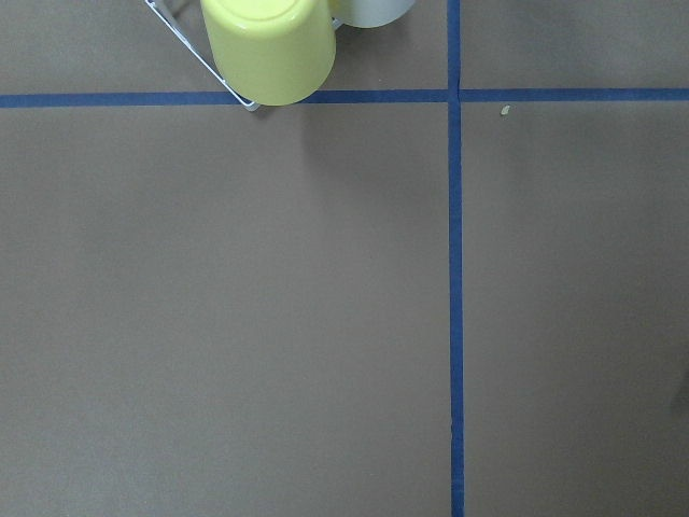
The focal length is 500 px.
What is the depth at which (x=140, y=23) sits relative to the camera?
385 millimetres

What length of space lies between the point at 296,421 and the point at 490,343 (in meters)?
0.164

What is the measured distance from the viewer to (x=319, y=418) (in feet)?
1.291

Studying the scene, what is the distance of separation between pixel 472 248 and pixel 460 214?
0.028 meters

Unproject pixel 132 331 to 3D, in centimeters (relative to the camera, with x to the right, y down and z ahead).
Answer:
(-16.5, 5.4, 39.1)

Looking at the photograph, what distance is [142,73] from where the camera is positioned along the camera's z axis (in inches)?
15.18

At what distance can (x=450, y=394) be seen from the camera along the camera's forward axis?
15.51 inches

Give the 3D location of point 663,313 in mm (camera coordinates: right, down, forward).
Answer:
(252, 41, 394)

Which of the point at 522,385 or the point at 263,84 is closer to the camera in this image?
the point at 263,84

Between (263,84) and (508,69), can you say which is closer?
(263,84)

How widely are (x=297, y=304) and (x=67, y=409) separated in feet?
0.652

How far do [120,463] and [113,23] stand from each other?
343 mm

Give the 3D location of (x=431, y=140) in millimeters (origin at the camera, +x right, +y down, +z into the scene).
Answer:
(67, -94, 389)

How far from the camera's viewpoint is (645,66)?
38.9 centimetres

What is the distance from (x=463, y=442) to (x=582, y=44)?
1.065ft

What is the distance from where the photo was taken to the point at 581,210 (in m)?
0.392

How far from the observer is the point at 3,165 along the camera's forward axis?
0.386 metres

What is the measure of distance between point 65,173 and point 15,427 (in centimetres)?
20.2

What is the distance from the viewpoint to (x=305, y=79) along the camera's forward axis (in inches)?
11.30

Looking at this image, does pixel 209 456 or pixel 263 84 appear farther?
pixel 209 456

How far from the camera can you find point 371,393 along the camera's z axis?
15.49 inches
